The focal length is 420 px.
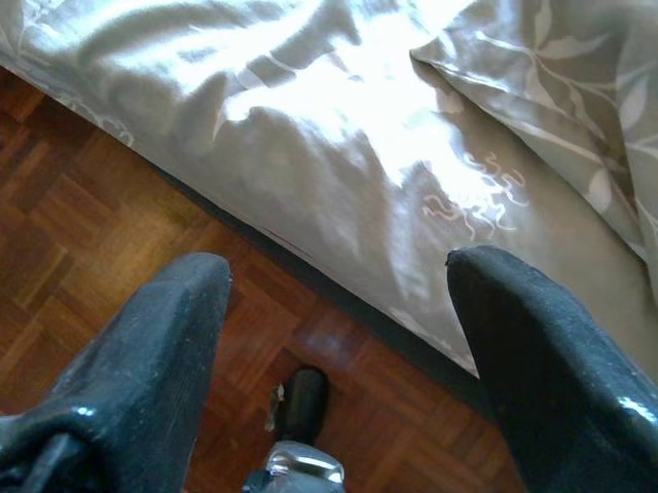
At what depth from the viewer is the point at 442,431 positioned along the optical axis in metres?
0.717

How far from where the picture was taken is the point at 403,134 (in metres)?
0.241

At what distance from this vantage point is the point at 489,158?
0.231m

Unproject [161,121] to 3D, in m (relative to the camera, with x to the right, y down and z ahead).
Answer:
(-0.118, -0.087, 0.297)

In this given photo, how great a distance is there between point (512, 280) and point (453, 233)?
16.9 cm

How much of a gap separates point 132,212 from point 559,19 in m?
0.763

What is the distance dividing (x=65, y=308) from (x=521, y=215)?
0.848m

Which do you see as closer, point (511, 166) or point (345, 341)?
point (511, 166)

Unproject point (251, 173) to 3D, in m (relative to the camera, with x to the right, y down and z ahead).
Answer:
(-0.051, -0.047, 0.284)

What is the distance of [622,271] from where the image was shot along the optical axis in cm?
21.6

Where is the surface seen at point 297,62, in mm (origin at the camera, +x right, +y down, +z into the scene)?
(-17, -111, 252)

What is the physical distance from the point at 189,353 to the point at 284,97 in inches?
8.34

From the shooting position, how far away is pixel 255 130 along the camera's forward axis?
263 millimetres

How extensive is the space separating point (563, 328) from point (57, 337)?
0.929 meters

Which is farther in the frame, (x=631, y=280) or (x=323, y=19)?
(x=323, y=19)

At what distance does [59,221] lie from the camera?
32.17 inches

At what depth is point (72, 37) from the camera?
284mm

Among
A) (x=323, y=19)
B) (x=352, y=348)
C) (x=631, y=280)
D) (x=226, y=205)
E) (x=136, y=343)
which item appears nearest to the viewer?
(x=136, y=343)

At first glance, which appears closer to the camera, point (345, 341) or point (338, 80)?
point (338, 80)

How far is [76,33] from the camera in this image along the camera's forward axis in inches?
11.10

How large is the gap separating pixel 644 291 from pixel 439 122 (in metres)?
0.142

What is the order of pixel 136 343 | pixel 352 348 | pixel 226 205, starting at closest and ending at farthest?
pixel 136 343 < pixel 226 205 < pixel 352 348

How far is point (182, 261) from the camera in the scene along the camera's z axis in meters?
0.089
